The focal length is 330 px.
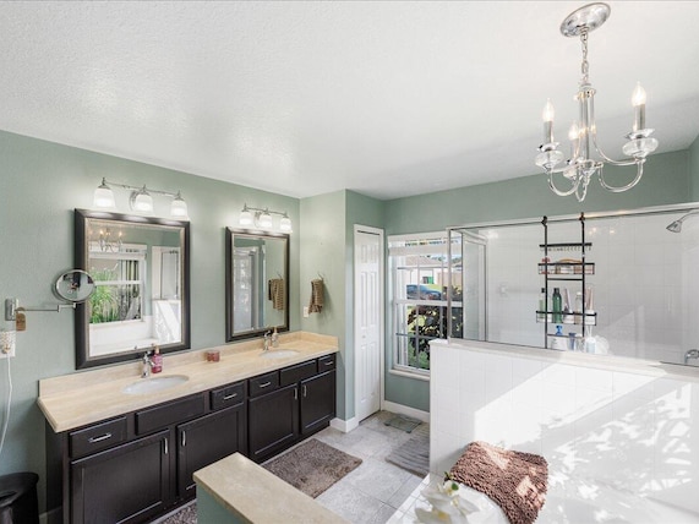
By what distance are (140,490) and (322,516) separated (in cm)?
195

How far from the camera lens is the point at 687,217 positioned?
2259mm

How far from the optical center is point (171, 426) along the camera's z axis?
7.71 feet

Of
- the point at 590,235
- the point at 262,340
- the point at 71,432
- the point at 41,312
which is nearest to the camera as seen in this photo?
the point at 71,432

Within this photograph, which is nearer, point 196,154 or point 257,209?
point 196,154

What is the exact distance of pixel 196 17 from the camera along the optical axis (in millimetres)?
1192

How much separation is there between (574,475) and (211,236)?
3.29 m

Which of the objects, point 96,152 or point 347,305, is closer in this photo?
point 96,152

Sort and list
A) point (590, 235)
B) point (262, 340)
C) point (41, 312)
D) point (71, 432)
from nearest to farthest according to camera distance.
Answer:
1. point (71, 432)
2. point (41, 312)
3. point (590, 235)
4. point (262, 340)

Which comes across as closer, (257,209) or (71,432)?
(71,432)

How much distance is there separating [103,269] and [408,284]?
3.13 metres

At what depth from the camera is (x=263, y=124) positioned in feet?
6.78

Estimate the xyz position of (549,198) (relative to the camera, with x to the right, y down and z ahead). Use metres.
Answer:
(1.91, -0.60, 3.14)

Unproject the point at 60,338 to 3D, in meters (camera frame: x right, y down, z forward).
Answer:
(-2.04, 0.54, 2.33)

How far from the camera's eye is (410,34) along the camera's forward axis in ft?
4.21

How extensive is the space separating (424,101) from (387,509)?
279 cm

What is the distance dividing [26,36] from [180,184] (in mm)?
1731

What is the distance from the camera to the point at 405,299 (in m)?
4.19

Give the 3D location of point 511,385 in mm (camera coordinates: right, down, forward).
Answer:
(1030, 784, 2086)

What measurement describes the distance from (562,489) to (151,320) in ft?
10.2

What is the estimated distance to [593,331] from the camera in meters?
2.80

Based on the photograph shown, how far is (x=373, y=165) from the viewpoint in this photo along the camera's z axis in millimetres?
2899

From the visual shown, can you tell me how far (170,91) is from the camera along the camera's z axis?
1676 millimetres
